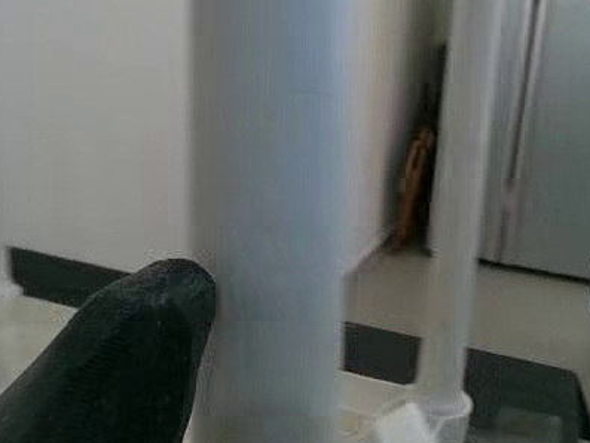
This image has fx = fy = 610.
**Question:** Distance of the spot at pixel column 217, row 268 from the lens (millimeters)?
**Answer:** 99 millimeters.

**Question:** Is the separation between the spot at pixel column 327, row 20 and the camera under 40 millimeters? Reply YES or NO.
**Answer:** NO.

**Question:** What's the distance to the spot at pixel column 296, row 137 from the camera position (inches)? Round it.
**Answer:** 4 inches.

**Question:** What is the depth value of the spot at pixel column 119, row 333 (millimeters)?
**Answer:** 74 millimeters.

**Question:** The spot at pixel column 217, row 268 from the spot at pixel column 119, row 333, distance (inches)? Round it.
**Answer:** 1 inch.

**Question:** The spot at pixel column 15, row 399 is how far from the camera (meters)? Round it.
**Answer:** 0.07 meters.

